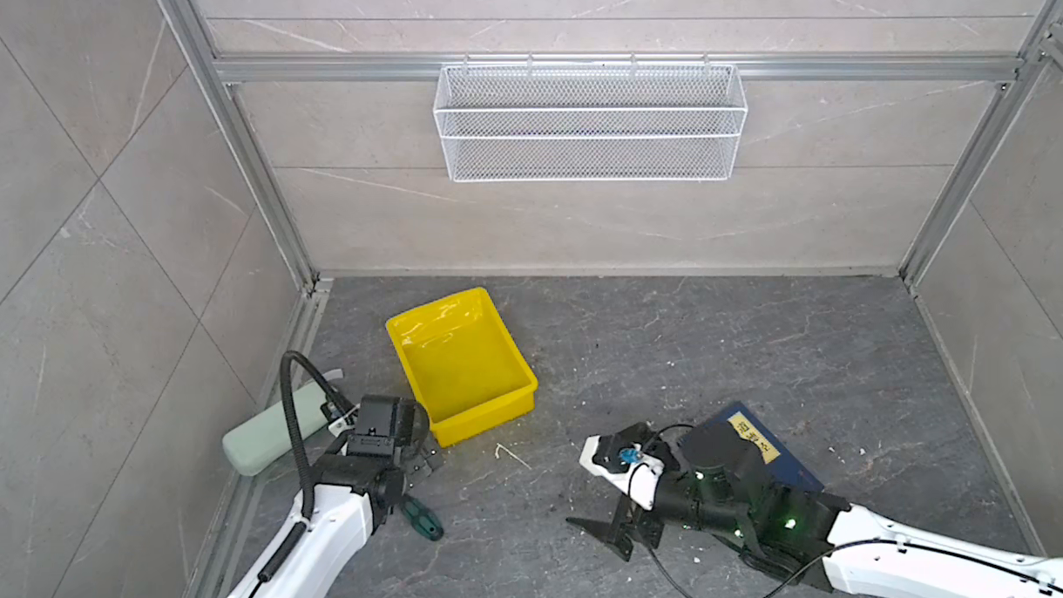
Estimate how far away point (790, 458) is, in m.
0.971
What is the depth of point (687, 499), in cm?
64.5
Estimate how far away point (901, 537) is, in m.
0.526
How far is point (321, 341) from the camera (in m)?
1.138
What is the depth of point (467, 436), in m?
0.994
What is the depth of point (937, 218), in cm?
116.2
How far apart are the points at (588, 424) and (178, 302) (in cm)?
62.5
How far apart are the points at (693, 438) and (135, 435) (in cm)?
70.1
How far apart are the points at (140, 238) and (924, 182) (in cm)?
121.5
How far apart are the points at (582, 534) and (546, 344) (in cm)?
35.0
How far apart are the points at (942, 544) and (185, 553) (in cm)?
95.1
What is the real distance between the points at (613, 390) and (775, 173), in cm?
46.6
